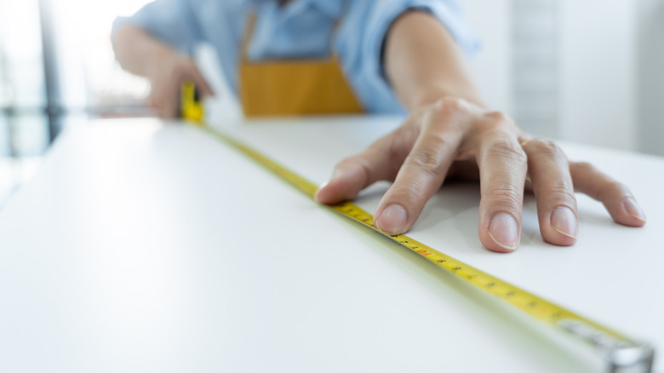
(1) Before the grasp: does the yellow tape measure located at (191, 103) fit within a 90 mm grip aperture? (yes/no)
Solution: Yes.
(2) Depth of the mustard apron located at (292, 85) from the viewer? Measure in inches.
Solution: Estimated at 50.5 in.
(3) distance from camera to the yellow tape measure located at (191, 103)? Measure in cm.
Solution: Maybe 123.0 cm.
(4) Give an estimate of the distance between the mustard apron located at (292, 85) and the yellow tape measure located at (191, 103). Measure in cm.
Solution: Around 18.7 cm.
